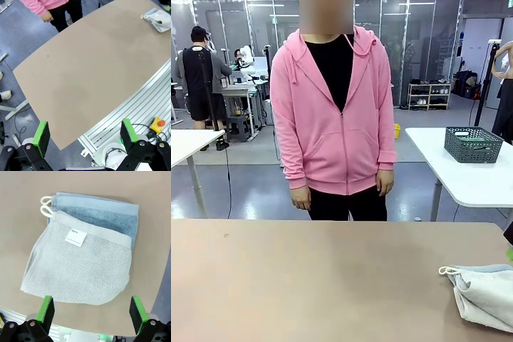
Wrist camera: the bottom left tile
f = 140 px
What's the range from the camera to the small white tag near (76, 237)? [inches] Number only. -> 8.9
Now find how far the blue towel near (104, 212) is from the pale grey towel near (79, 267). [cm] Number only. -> 10.6
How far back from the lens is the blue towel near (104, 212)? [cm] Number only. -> 23.4
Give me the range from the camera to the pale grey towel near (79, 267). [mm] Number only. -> 223
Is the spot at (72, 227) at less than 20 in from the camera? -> yes
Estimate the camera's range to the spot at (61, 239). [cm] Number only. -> 23.1
